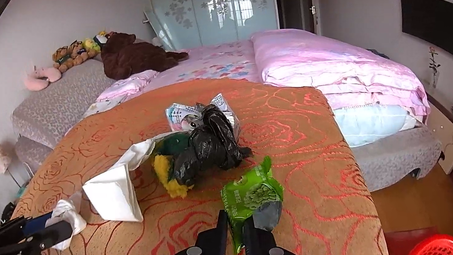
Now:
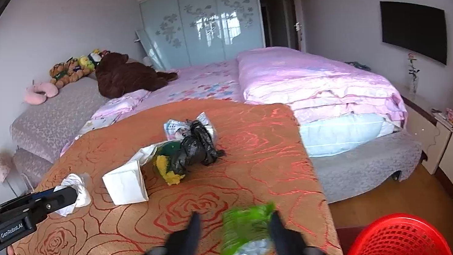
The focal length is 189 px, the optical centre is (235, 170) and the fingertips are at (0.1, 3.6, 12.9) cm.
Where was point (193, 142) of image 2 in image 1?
[207, 138]
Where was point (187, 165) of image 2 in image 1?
[197, 171]
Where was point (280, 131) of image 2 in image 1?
[318, 124]
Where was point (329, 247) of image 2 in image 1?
out of view
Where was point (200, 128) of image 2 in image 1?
[217, 117]
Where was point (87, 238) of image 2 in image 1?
out of view
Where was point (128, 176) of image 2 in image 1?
[112, 190]
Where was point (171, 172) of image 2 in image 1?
[174, 181]
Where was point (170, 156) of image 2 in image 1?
[173, 156]
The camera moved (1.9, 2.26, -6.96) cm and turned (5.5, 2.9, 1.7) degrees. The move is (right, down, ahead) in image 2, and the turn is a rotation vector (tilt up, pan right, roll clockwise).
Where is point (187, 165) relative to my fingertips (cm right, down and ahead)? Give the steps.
In image 1: (197, 171)
Lens distortion: small
Without the rotation = (197, 171) rotated by (-5.5, -2.9, -1.7) degrees = (187, 191)
Shift in y = 191 - 165 = 26 px
Pixels from centre = 191 - 170 = 21 px
Depth = (focal length × move down - pixels from centre × move ahead) / shift = (189 × 2.26 - 21 × (-6.96)) / 26 = (427.14 - (-146.16)) / 26 = 573.3 / 26 = 22.0 cm
Right of the camera = (x - centre x) × depth / focal length = (187 - 235) × 22.0 / 189 = -5.6 cm
Down from the camera = (y - centre y) × depth / focal length = (165 - 170) × 22.0 / 189 = -0.6 cm
From the fingertips = (right, down, depth) - fingertips = (-5.6, -0.6, 22.0) - (0.1, 3.6, 12.9) = (-5.7, -4.2, 9.1) cm
Would the fingertips close on that exact spot? no
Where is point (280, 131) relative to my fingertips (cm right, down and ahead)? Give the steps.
In image 1: (318, 124)
Lens distortion: too large to triangulate
Estimated depth ≈ 29.7 cm
Right of the camera ≈ 7.3 cm
Down from the camera ≈ -6.4 cm
From the fingertips = (right, down, depth) - fingertips = (7.3, -6.4, 29.7) - (0.1, 3.6, 12.9) = (7.2, -10.0, 16.8) cm
Would the fingertips close on that exact spot? no
